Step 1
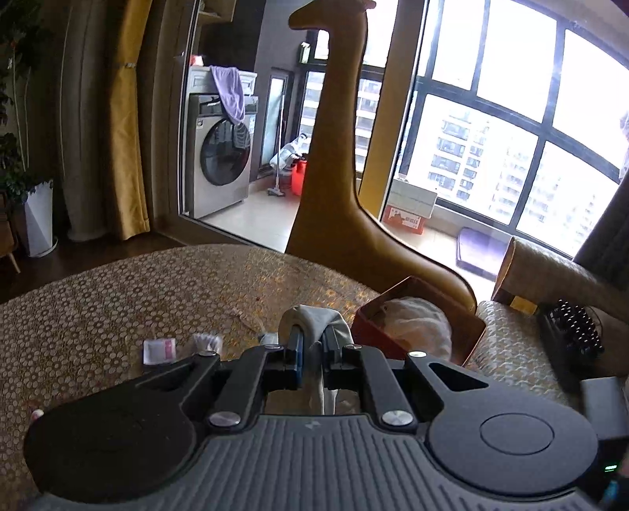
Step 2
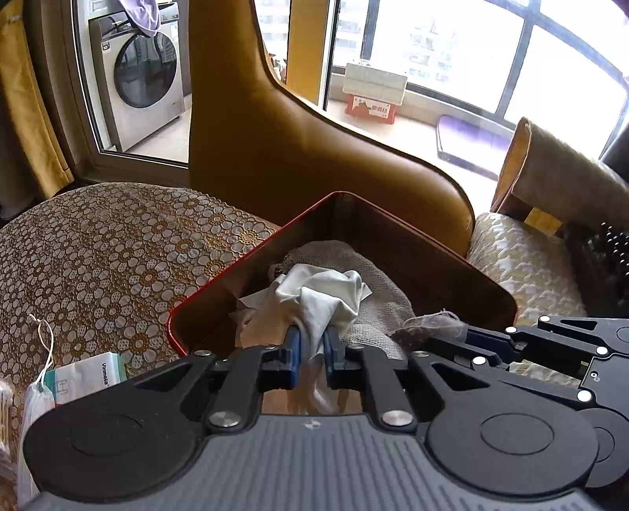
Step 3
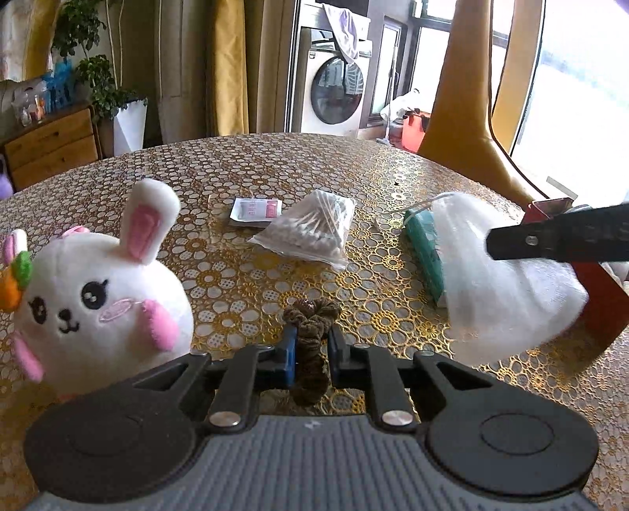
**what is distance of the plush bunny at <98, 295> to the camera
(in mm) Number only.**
100

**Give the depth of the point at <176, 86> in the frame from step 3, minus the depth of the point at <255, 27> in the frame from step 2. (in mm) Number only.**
806

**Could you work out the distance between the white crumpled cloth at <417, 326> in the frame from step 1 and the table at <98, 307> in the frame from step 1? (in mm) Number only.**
540

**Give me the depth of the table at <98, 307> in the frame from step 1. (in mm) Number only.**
412

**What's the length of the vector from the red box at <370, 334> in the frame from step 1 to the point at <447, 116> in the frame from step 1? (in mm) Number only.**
2301

